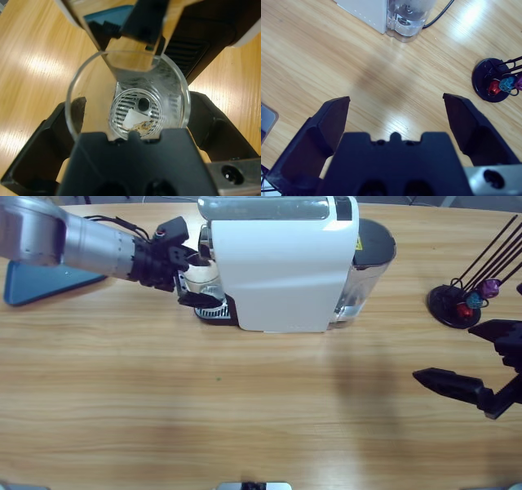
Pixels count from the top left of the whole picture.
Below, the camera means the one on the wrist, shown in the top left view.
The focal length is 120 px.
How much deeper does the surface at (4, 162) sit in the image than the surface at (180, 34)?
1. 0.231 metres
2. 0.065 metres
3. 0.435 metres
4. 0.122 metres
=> 4
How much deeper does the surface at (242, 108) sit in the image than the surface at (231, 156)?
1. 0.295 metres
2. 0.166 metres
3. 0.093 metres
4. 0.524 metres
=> 3
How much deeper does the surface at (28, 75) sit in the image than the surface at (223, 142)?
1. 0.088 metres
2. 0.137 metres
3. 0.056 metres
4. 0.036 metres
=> 2
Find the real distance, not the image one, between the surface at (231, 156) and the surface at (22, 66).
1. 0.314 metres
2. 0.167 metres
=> 1
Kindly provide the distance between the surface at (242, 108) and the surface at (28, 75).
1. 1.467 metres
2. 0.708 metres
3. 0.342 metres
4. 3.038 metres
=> 3
